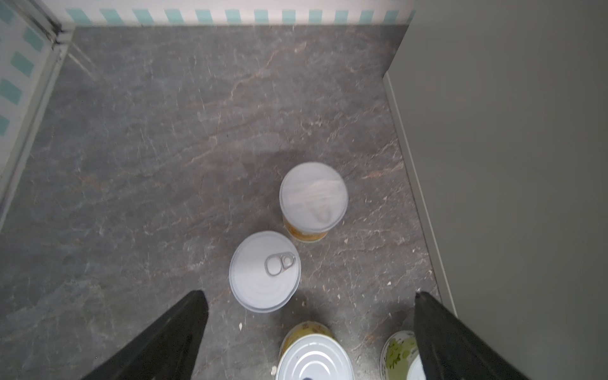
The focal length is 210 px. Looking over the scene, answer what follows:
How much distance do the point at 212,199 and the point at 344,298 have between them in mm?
223

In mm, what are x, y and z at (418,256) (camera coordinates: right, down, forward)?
(157, 97, 302)

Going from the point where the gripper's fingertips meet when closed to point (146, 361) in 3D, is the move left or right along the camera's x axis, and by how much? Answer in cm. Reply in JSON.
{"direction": "left", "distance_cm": 4.7}

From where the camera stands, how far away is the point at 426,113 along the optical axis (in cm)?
29.6

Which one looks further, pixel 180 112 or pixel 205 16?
pixel 205 16

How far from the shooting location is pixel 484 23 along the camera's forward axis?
205 mm

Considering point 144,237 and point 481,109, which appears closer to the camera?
point 481,109

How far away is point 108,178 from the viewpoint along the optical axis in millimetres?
309

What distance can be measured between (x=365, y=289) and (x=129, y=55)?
0.547 m

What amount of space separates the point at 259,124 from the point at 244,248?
0.203 meters

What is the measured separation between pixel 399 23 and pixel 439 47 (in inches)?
11.54

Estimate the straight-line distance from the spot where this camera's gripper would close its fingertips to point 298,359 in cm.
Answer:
15.0

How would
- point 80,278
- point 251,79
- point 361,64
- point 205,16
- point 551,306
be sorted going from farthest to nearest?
point 205,16
point 361,64
point 251,79
point 80,278
point 551,306

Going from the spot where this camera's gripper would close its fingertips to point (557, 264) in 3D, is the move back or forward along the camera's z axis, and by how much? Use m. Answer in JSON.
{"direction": "forward", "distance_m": 0.065}

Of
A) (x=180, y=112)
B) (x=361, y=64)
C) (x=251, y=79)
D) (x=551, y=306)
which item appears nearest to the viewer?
(x=551, y=306)

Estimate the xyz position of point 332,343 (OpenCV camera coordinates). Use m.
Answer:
(0.024, 0.146, 0.207)

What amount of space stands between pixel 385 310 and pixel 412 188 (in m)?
0.170

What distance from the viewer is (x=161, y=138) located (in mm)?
337

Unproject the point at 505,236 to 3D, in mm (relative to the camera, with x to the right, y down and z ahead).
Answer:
(183, 46, 198)

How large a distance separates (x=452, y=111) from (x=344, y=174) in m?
0.156

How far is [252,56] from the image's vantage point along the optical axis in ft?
1.348

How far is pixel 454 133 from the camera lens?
250 mm

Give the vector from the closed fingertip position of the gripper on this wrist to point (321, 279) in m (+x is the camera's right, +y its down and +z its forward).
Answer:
(0.018, 0.069, 0.188)

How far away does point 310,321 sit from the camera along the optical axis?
0.265 metres

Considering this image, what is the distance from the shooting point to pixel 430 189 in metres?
0.298

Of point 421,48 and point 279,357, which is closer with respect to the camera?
point 279,357

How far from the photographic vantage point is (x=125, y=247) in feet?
0.915
